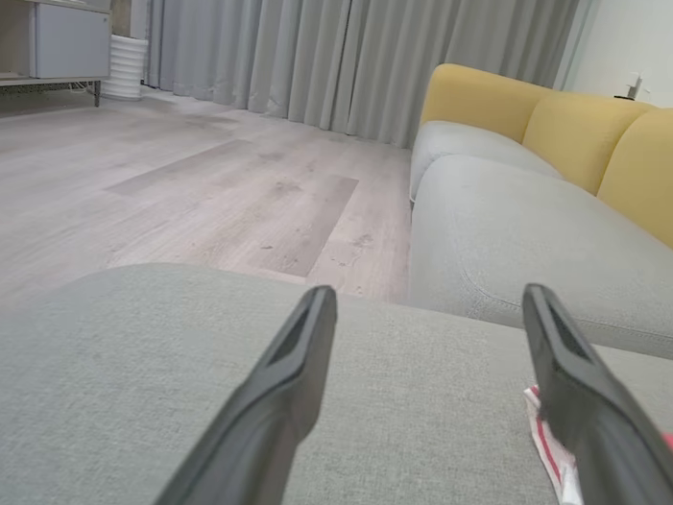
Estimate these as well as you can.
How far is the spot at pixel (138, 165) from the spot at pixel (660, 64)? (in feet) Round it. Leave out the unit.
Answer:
7
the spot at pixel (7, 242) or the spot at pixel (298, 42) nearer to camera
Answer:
spot at pixel (7, 242)
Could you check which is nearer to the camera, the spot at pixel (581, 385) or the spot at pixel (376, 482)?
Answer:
spot at pixel (581, 385)
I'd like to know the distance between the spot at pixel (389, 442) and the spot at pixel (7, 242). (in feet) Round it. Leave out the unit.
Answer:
4
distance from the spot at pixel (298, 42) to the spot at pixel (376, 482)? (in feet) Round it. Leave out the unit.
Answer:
12
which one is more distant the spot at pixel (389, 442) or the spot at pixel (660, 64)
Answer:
spot at pixel (660, 64)
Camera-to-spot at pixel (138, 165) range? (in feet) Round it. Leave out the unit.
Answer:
6
